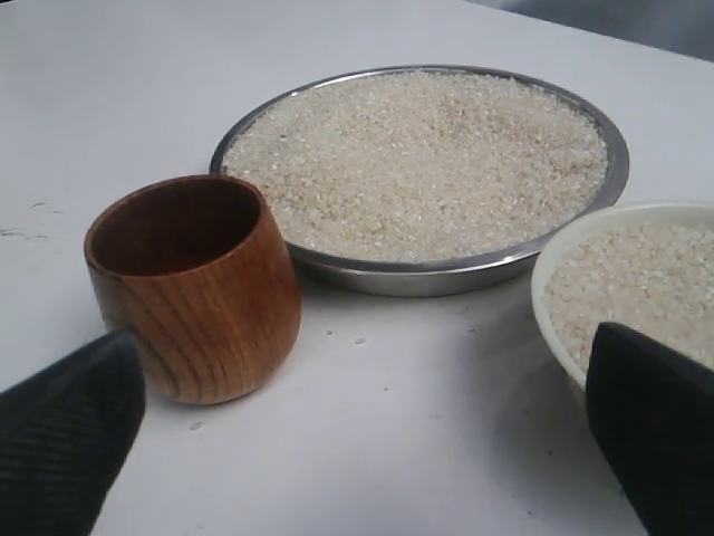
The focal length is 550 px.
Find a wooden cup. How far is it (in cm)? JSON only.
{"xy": [186, 256], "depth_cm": 24.5}
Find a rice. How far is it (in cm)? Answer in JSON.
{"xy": [409, 166], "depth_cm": 30.9}
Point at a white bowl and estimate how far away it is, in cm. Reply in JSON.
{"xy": [687, 212], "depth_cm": 22.7}
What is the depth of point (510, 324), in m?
0.254
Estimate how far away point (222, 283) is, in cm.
18.5
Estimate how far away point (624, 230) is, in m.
0.226
